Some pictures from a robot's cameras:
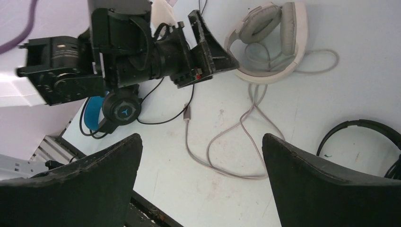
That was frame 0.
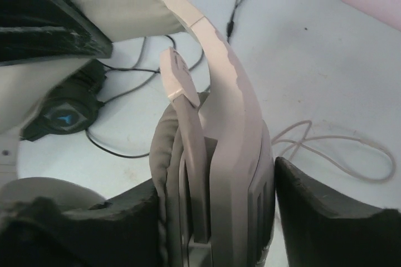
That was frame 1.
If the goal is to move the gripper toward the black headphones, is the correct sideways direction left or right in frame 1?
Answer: Left
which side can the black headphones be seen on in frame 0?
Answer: Right
